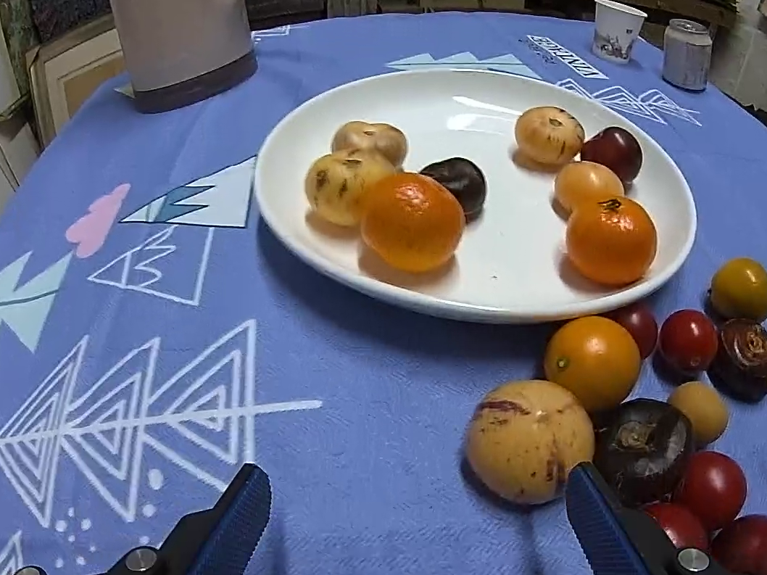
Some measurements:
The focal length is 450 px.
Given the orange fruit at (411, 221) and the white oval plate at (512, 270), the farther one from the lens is the white oval plate.
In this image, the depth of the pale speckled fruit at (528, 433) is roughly 13.6 cm.
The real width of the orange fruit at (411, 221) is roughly 4.4 cm.
